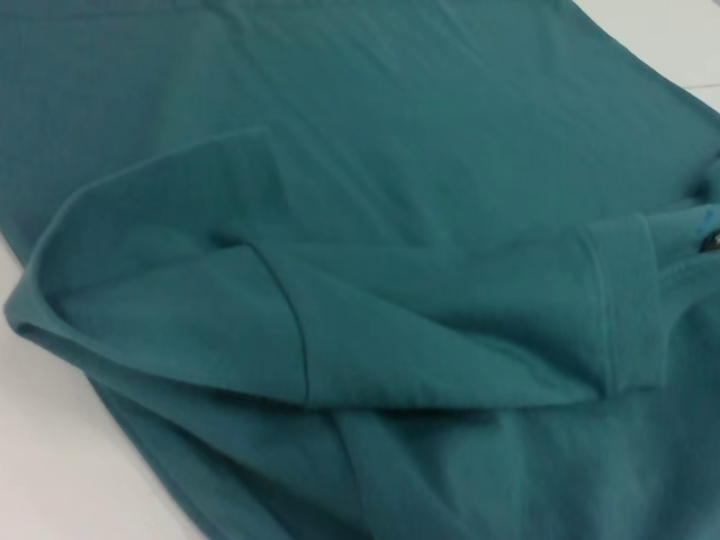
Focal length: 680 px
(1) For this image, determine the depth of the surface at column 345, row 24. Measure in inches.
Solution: roughly 18 in
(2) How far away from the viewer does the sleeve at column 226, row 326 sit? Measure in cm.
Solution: roughly 25 cm
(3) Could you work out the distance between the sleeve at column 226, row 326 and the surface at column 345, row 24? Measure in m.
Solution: roughly 0.28 m
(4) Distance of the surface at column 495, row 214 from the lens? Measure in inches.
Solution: roughly 14 in
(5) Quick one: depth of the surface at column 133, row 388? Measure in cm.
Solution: roughly 22 cm
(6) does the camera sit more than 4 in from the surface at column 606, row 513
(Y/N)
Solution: Y
